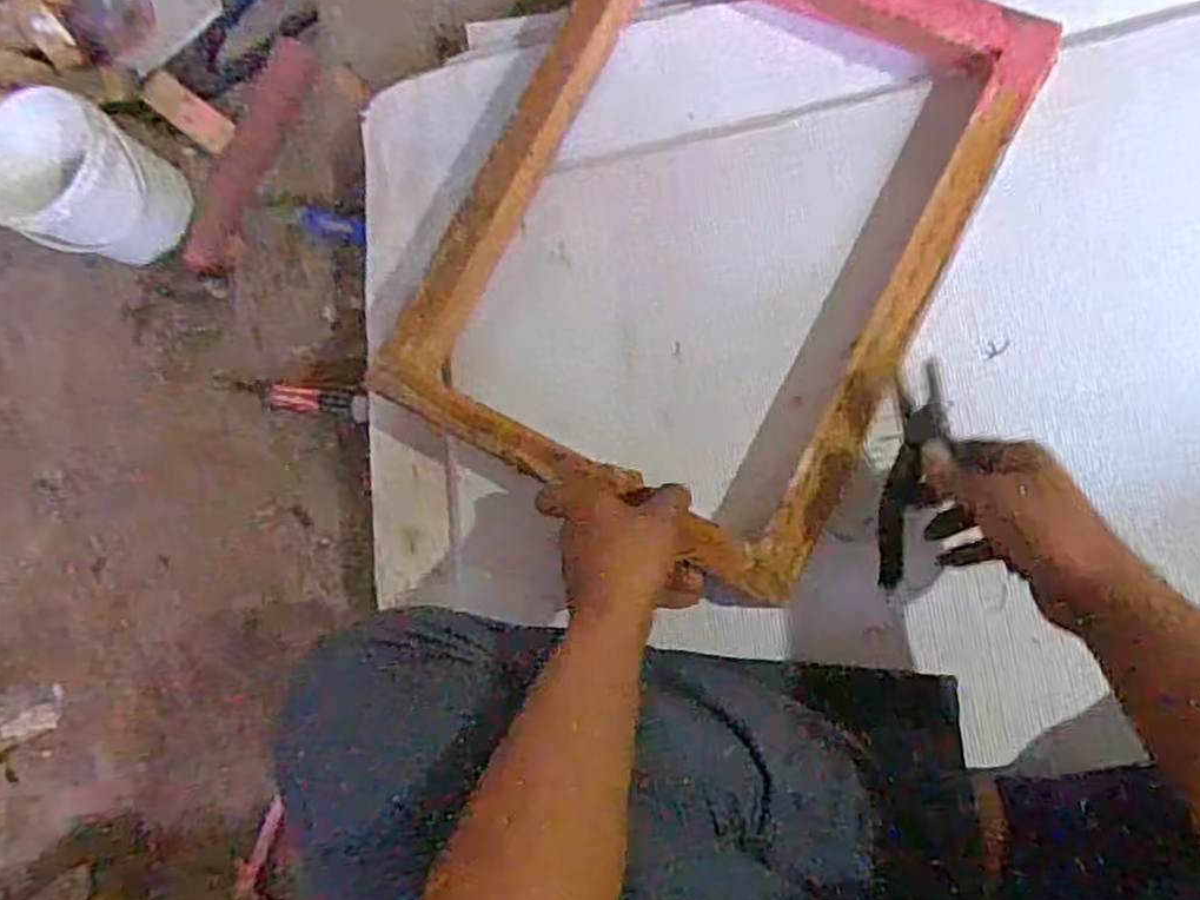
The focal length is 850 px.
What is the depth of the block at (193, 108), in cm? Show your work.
Edge pixels: (144, 82), (229, 142)
Actual size ≈ 9.9 cm
Apparent size = √((229 − 144)² + (142 − 82)²) = 104 px
Distance from the camera = focal length × actual size / apparent size = 850 × 9.9 / 104 = 80.9 cm
